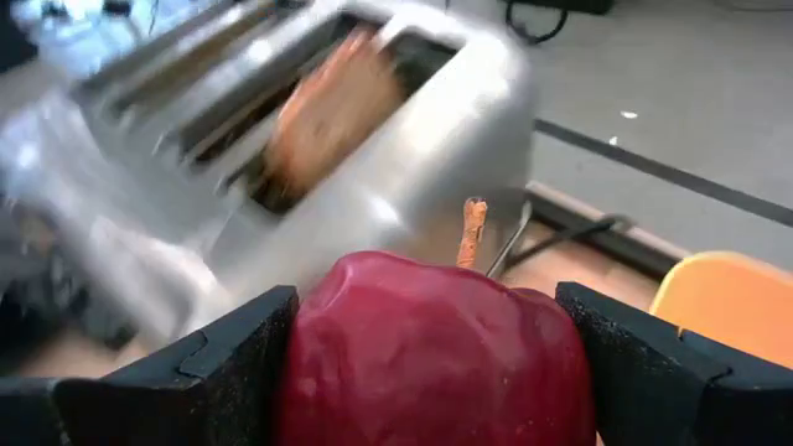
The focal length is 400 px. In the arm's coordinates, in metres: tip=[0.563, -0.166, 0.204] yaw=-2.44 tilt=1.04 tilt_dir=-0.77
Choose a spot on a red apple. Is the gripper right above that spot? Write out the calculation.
Red apple: pixel (434, 347)
Going straight down, the gripper lands at: (432, 294)
Offset right in the image ≈ 0.001 m
Offset up in the image ≈ -0.024 m
Image right, in the arm's axes = (cos(yaw), sin(yaw)) = (cos(-2.44), sin(-2.44)) = (-0.764, -0.645)
Image up, in the arm's axes = (-sin(yaw), cos(yaw)) = (0.645, -0.764)
Move = offset right * image right + offset up * image up = 0.001 * (-0.764, -0.645) + (-0.024) * (0.645, -0.764) = (-0.016, 0.018) m
Target = tip + move = (0.563, -0.166) + (-0.016, 0.018) = (0.547, -0.148) m
Length of the move = sqrt((-0.016)^2 + 0.018^2) = 0.024 m
Lined up (within 0.02 m)? 0.024 >= 0.02, so no
